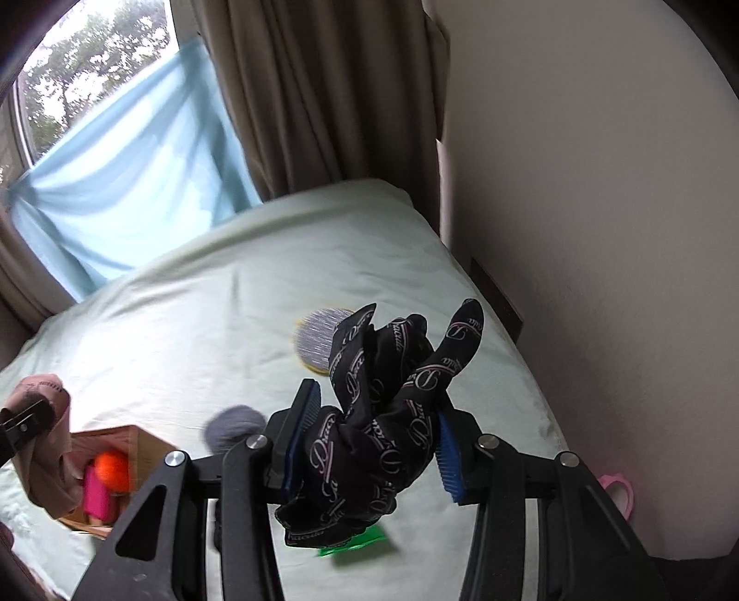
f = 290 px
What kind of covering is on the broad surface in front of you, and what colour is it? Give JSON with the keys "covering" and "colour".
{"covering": "cloth sheet", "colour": "pale grey-green"}
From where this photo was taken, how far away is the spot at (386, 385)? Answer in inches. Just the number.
4.3
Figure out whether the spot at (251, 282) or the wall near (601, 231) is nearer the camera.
wall near (601, 231)
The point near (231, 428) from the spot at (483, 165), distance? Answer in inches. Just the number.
25.6
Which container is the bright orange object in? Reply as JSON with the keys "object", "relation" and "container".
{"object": "bright orange object", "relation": "in", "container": "open brown box"}
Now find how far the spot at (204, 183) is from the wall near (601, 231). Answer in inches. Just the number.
41.7
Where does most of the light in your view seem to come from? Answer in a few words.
Daylight from the window
